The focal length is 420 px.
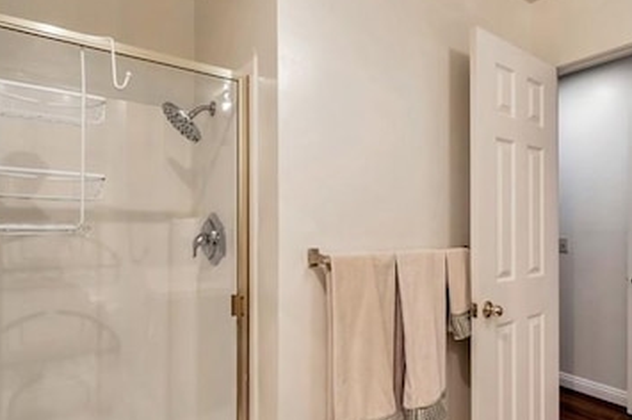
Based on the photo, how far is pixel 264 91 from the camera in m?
1.44

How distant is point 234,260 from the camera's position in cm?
159

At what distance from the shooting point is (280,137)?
4.36 ft

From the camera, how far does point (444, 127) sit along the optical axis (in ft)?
5.59

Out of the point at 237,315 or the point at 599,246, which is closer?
the point at 237,315

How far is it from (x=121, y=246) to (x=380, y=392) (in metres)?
1.32

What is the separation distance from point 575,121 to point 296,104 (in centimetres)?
247

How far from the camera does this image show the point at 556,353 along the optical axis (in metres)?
1.85

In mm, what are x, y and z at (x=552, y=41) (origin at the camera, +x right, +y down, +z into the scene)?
(1173, -819, 1957)

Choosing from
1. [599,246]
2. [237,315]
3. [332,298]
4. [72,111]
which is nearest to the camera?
[332,298]

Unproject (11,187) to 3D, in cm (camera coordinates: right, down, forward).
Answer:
(-117, -7, 187)

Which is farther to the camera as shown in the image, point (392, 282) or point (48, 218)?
point (48, 218)

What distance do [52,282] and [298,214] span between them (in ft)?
3.95

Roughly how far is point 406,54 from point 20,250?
67.1 inches

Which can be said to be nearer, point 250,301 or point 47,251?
point 250,301

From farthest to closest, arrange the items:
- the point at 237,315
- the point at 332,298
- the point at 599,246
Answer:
the point at 599,246 → the point at 237,315 → the point at 332,298

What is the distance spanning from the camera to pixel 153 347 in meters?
2.02

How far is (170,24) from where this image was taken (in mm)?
2211

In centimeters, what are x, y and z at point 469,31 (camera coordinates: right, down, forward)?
(69, -77, 181)

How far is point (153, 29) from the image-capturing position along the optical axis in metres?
2.18

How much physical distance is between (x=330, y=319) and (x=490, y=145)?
911mm

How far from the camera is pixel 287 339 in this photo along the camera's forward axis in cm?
131

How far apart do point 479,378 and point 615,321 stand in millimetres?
1731
